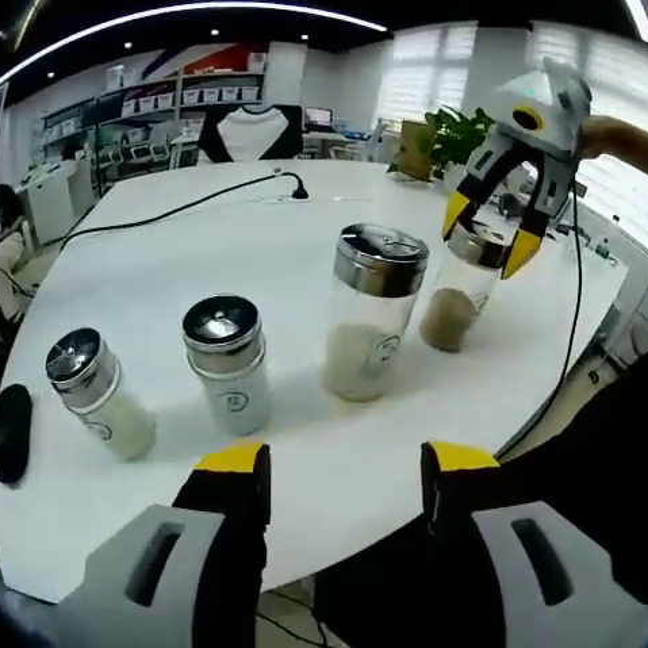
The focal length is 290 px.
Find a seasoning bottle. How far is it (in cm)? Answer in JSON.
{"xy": [380, 263], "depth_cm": 14.2}
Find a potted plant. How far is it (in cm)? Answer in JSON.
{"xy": [457, 137], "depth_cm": 78.5}
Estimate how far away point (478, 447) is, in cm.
19.4
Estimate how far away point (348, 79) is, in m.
3.65
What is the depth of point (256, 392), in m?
0.16
